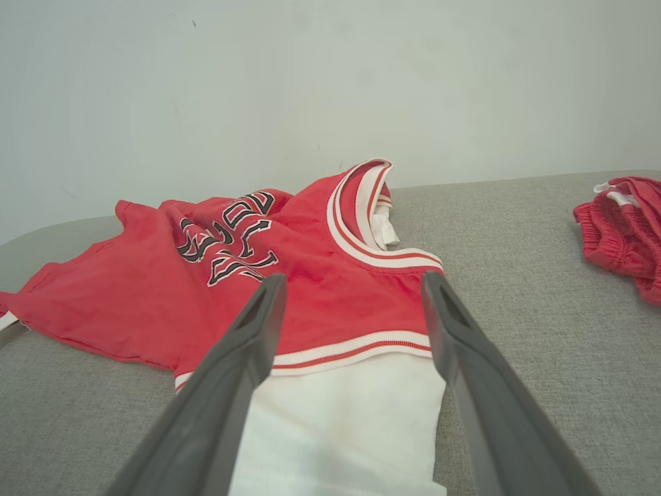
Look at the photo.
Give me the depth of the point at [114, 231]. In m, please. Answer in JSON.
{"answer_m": 0.488}
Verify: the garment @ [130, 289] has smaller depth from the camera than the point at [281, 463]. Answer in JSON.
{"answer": false}
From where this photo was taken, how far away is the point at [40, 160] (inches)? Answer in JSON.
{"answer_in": 29.1}
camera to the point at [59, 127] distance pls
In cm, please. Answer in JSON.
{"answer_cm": 70.0}
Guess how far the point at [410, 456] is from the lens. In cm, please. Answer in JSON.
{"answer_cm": 15.3}
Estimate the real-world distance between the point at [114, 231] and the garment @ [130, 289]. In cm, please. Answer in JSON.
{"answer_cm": 22.3}
